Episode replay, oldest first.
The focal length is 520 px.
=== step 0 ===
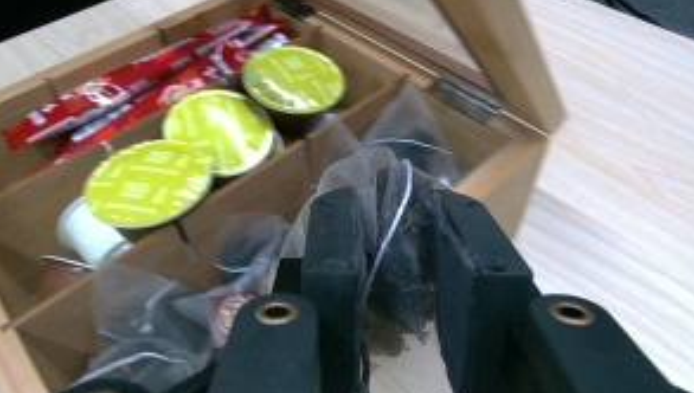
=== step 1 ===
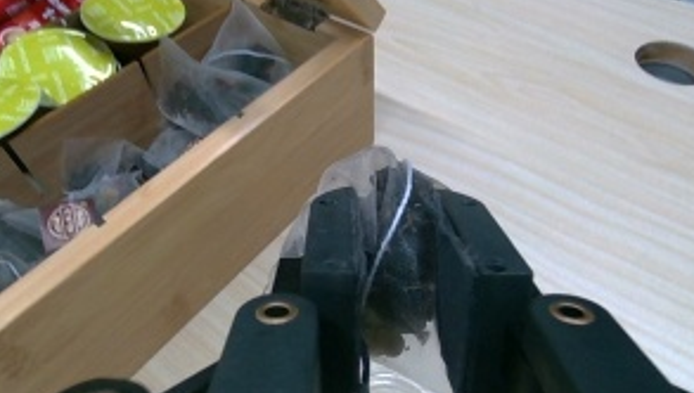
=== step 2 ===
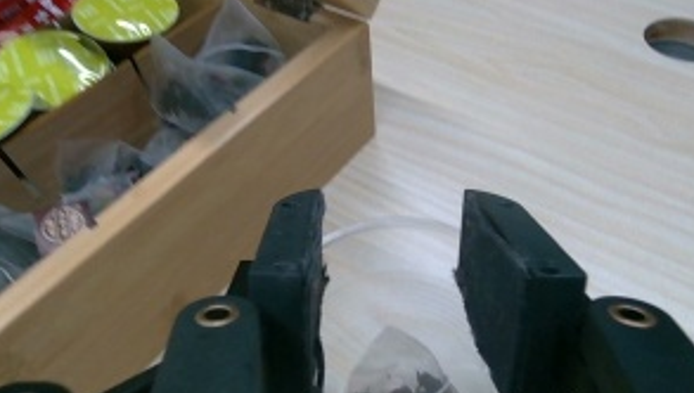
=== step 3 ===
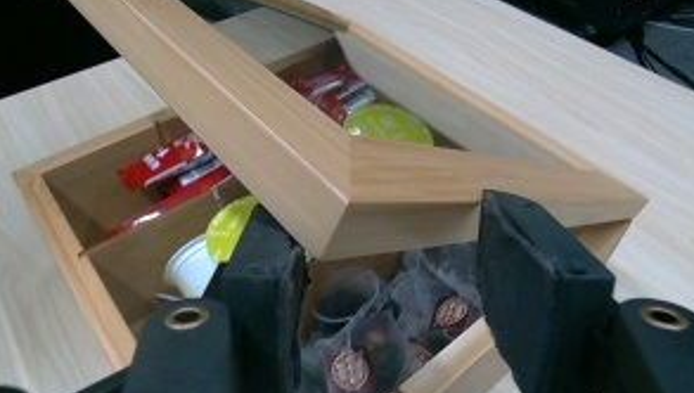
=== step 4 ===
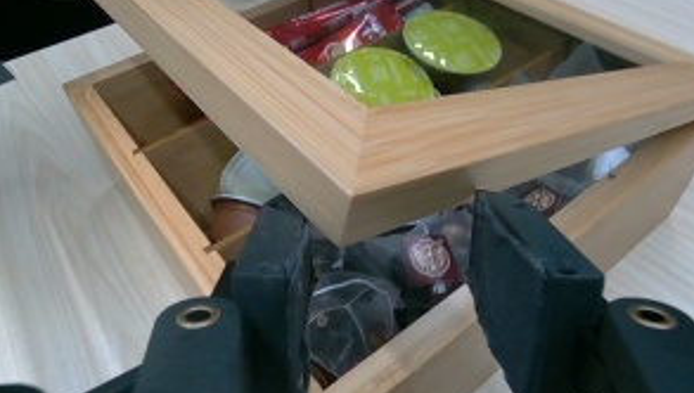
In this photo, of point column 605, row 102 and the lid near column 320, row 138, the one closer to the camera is the lid near column 320, row 138.
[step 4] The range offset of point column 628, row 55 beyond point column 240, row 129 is 13.7 cm.
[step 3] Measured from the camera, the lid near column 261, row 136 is 9.3 cm away.
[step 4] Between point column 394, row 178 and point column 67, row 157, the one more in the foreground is point column 394, row 178.
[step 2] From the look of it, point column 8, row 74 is 24.6 cm from the camera.
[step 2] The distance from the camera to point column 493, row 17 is 36.8 cm.
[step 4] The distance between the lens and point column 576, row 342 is 7.2 cm.
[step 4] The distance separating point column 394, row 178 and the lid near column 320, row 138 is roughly 1.6 cm.
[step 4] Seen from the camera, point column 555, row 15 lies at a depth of 26.6 cm.
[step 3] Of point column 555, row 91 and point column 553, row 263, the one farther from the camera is point column 555, row 91.
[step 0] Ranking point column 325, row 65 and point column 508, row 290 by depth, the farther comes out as point column 325, row 65.
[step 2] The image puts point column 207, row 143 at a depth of 19.9 cm.
